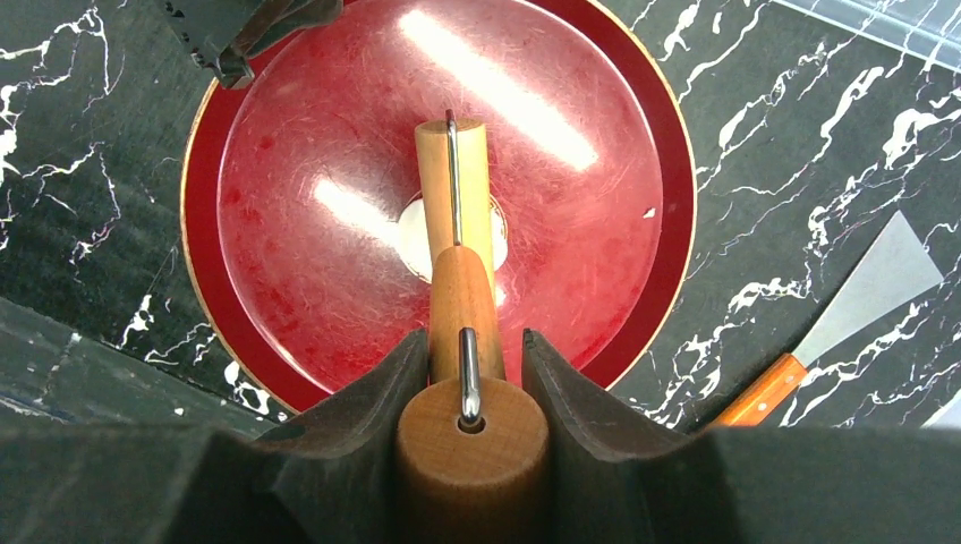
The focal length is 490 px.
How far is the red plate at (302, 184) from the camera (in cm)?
28.5
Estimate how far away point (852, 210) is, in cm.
35.0
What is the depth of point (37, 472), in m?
0.032
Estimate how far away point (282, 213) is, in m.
0.293
